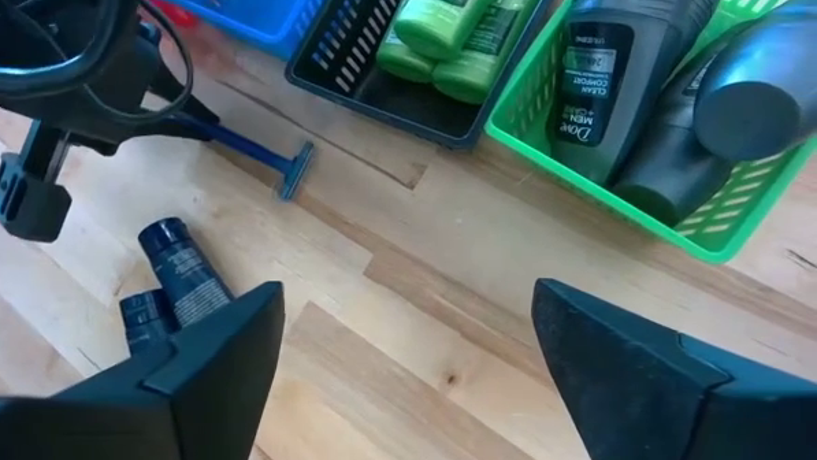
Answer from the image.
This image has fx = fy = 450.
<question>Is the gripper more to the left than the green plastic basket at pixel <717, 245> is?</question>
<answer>yes</answer>
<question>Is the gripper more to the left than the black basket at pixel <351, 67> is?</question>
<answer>no</answer>
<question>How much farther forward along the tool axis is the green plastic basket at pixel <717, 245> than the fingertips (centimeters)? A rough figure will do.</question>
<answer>6 centimeters</answer>
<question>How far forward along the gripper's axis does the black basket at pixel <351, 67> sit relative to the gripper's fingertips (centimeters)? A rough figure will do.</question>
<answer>19 centimeters</answer>
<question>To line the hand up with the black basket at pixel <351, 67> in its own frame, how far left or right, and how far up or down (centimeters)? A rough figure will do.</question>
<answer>left 3 centimeters, then up 5 centimeters</answer>
